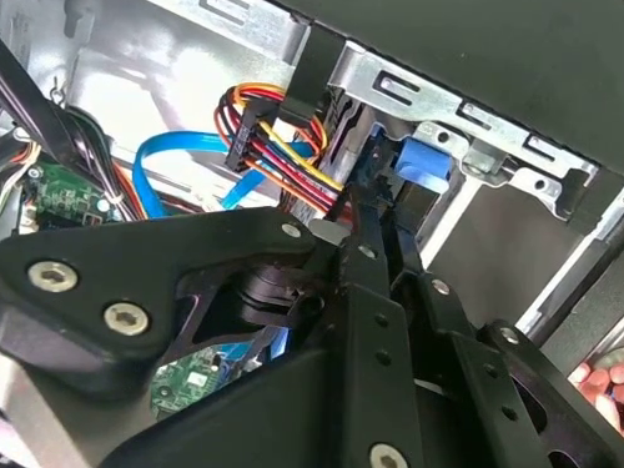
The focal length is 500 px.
Is pixel x=106, y=9 less than 10 cm away from where the picture was taken?
[A] Yes [B] No
=> B
What's the distance from my viewpoint to pixel x=119, y=86?
[A] 18 cm [B] 30 cm
=> B
Which of pixel x=432, y=60 and pixel x=454, y=406 is at the front, depth-wise?
[A] pixel x=454, y=406 [B] pixel x=432, y=60
=> A
